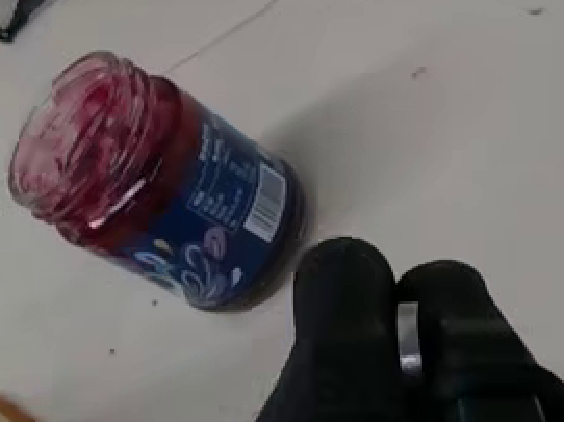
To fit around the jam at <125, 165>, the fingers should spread 53 mm.
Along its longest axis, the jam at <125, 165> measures 90 mm.
